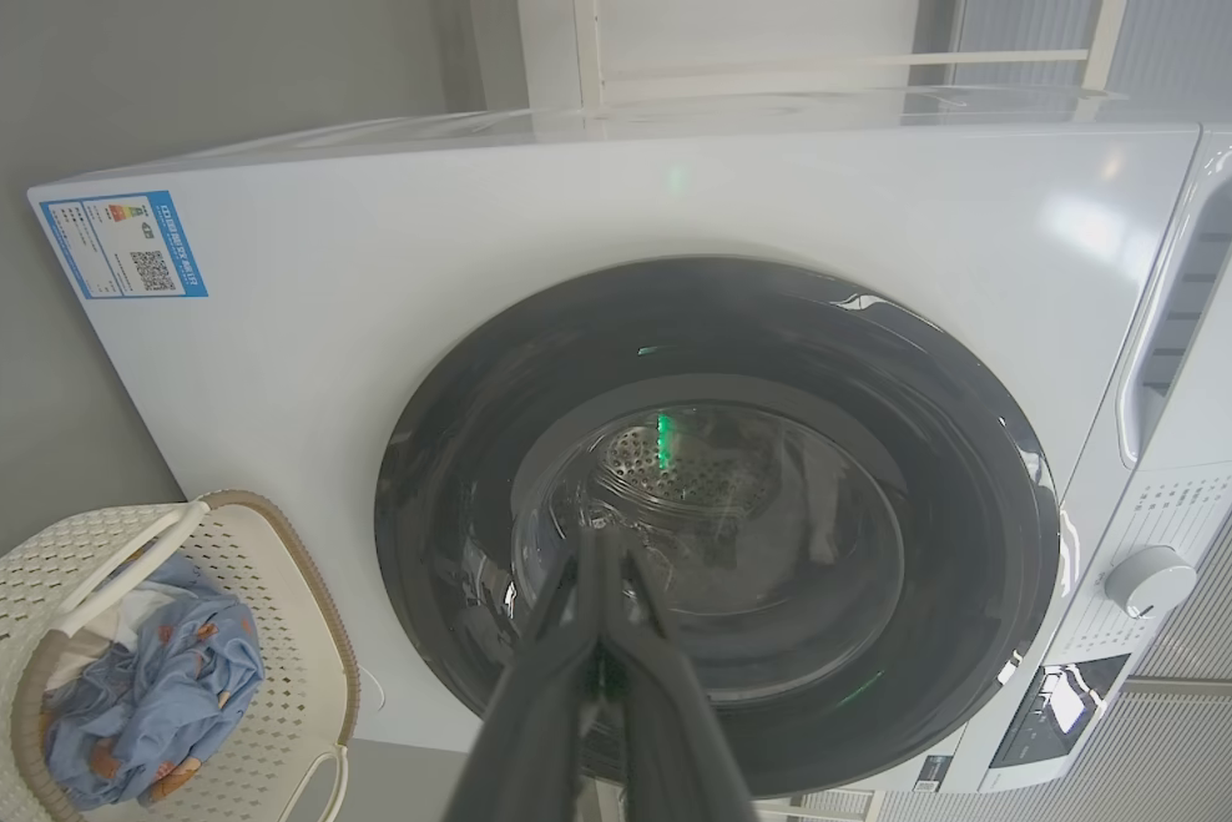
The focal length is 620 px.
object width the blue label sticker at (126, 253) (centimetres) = 6.4
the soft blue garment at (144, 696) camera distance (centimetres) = 37.1
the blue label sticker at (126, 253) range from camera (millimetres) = 370
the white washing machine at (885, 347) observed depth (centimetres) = 32.3
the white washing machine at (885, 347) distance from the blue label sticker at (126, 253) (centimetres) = 45.1
